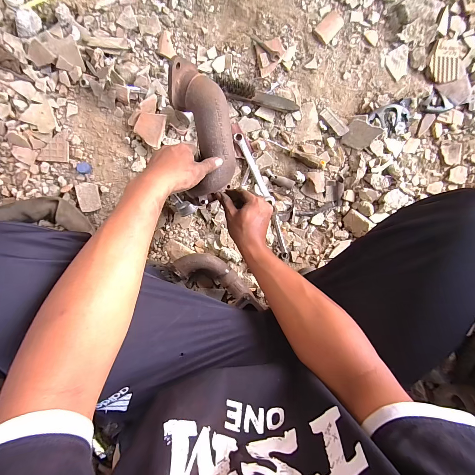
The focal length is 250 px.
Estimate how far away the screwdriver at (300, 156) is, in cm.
67.1
